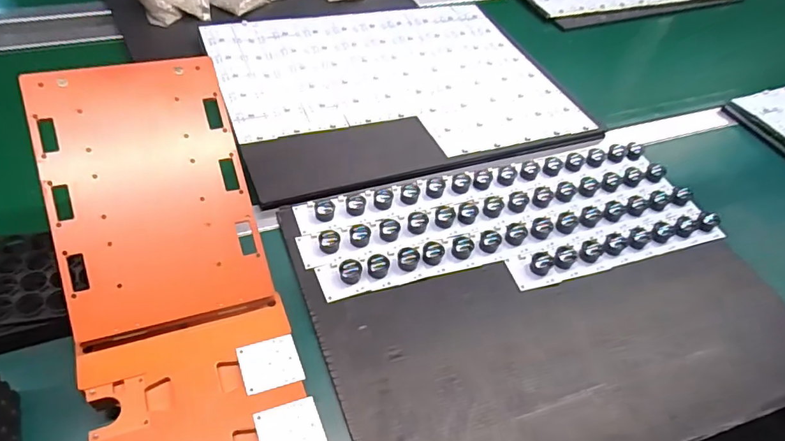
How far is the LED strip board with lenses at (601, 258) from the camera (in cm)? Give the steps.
Edges: (512, 274), (719, 218)
Physical size ≈ 23.8 cm
Size in pixels = √((719 − 512)² + (274 − 218)²) = 214 px
Focal length ≈ 500 px
Depth = focal length × physical size / size in pixels = 500 × 23.8 / 214 = 55.6 cm
